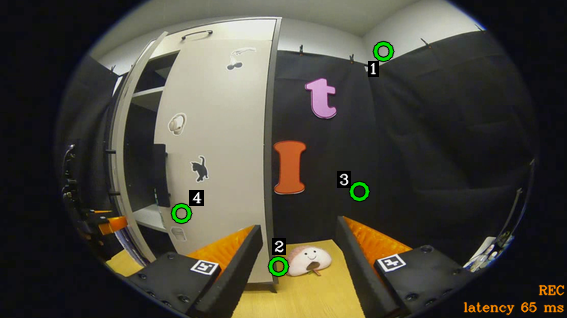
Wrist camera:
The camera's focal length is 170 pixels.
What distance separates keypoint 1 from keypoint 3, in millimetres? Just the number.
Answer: 1975
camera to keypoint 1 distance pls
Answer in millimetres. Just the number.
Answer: 1316
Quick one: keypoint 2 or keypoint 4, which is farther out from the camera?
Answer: keypoint 2
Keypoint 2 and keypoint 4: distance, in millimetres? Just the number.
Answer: 624
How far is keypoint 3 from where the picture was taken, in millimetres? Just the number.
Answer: 957
